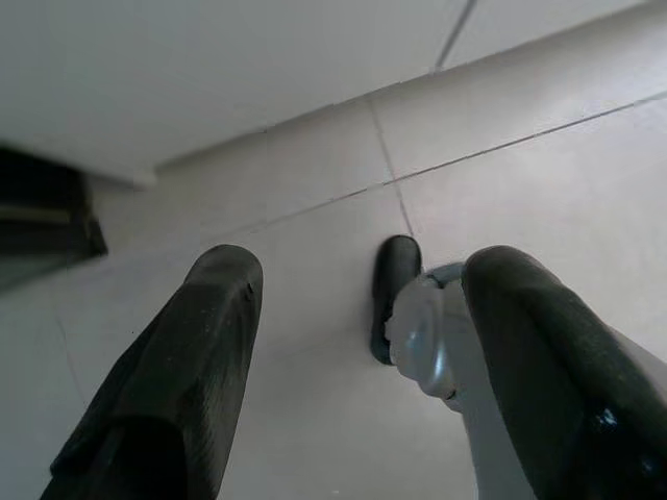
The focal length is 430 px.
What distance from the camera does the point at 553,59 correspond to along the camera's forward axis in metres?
0.632

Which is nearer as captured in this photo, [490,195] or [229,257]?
[229,257]

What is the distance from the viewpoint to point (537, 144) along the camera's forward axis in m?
0.635

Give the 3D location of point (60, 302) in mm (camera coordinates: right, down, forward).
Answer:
(-455, 88, 696)

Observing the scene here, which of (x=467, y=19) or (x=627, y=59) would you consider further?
(x=627, y=59)

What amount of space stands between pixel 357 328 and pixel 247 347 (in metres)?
0.576

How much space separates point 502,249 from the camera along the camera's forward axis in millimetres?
102

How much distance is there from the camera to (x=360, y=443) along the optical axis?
2.172ft

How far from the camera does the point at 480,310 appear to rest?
9.4cm

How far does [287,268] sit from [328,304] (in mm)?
86

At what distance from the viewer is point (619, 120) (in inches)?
24.82

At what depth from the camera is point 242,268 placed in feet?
0.295

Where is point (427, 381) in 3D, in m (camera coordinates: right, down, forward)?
(0.068, 0.100, 0.319)

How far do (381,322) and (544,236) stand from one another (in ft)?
0.909

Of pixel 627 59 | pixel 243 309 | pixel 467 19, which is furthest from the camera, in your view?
pixel 627 59

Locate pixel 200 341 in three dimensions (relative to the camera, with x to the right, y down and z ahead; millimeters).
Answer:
(-21, 14, 64)

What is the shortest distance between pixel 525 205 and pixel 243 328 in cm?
63.7

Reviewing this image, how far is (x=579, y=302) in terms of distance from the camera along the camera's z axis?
73 mm

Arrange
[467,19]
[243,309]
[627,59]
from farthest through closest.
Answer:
[627,59] > [467,19] > [243,309]

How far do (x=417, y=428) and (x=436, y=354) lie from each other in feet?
1.351

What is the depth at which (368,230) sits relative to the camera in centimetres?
65.1

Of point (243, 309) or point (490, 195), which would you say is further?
point (490, 195)

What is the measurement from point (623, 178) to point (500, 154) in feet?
0.612
